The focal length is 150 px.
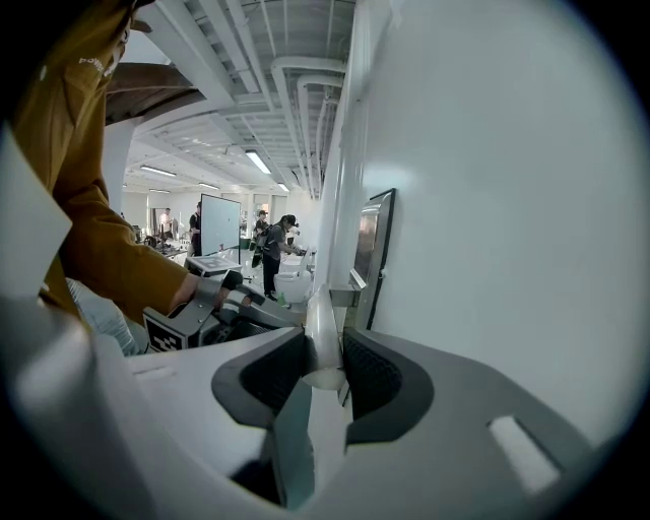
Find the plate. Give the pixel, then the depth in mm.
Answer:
(372,244), 166 mm

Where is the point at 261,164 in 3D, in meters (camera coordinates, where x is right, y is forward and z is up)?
(-1.240, 2.554, 1.805)

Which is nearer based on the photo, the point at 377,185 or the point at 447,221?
the point at 447,221

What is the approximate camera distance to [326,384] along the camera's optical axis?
8.0 cm

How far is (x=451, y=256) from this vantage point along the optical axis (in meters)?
0.07

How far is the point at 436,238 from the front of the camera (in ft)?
0.27

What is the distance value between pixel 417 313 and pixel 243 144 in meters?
3.29

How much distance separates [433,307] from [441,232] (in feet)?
0.15

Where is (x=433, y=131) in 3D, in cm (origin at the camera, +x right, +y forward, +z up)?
(7.4, 7.6, 8.8)

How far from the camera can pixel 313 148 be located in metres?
2.12

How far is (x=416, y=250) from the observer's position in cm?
10.2

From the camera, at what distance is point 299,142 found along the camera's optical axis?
1851mm

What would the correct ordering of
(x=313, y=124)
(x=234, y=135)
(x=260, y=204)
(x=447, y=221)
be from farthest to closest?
1. (x=260, y=204)
2. (x=234, y=135)
3. (x=313, y=124)
4. (x=447, y=221)

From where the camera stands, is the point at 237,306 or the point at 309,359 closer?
the point at 309,359

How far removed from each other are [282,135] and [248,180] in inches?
74.74

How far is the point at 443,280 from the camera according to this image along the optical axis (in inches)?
2.92

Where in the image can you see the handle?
(321, 330)

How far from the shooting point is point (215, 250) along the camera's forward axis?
7.031ft
